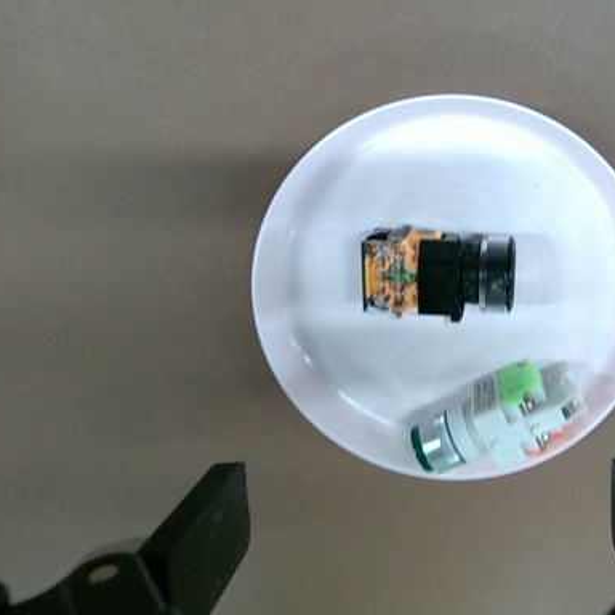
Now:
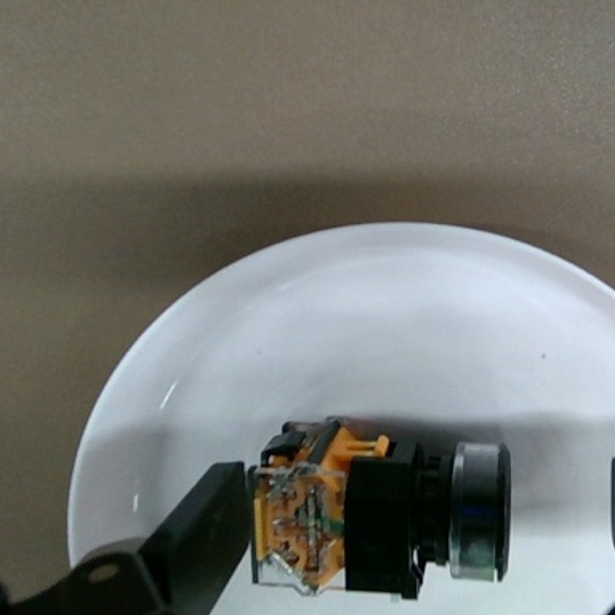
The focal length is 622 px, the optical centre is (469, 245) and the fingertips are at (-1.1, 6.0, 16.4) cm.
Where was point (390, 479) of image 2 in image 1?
[444, 249]
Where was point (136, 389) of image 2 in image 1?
[289, 203]
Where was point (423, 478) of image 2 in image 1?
[463, 251]
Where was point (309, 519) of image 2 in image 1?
[397, 273]
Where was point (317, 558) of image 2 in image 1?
[401, 296]
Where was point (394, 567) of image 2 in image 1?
[447, 300]
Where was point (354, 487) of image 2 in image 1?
[423, 253]
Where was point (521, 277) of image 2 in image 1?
[523, 132]
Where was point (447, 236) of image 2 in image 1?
[477, 103]
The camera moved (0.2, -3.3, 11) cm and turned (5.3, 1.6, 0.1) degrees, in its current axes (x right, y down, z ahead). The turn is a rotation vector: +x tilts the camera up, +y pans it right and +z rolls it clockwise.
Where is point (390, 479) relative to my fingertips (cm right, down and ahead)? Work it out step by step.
Same point in image 1: (444, 249)
Lens distortion: small
Without the rotation = (444, 249) rotated by (-5.3, -1.6, -0.1) degrees = (426, 307)
Shift in y = 307 − 479 = -172 px
Pixels from centre = 307 − 245 = 62 px
Depth = (focal length × move down − pixels from centre × move ahead) ÷ shift = (622 × (-3.3) − 62 × 11) ÷ (-172) = (-2052.6 − 682) ÷ (-172) = -2734.6 ÷ (-172) = 15.9 cm
Right of the camera = (x − centre x) × depth ÷ focal length = (390 − 469) × 15.9 ÷ 622 = -2.0 cm
Down from the camera = (y − centre y) × depth ÷ focal length = (479 − 245) × 15.9 ÷ 622 = 6.0 cm
From the fingertips = (right, down, depth) − fingertips = (-2.0, 6.0, 15.9) − (-1.1, 6.0, 16.4) = (-0.9, 0.0, -0.5) cm
Between the fingers? yes
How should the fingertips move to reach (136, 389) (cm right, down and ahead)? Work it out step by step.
Same point in image 1: (289, 203)
Lens distortion: small
Without the rotation = (289, 203) rotated by (-5.3, -1.6, -0.1) degrees = (270, 261)
Shift in x = 270 − 136 = 134 px
Pixels from centre = 270 − 469 = -199 px
Depth = (focal length × move right − pixels from centre × move ahead) ÷ shift = (622 × 0.2 − (-199) × 11) ÷ 134 = (124.4 − (-2189)) ÷ 134 = 2313.4 ÷ 134 = 17.3 cm
Right of the camera = (x − centre x) × depth ÷ focal length = (136 − 469) × 17.3 ÷ 622 = -9.3 cm
Down from the camera = (y − centre y) × depth ÷ focal length = (389 − 245) × 17.3 ÷ 622 = 4.0 cm
From the fingertips = (right, down, depth) − fingertips = (-9.3, 4.0, 17.3) − (-1.1, 6.0, 16.4) = (-8.2, -2.0, 0.9) cm
Between the fingers? no
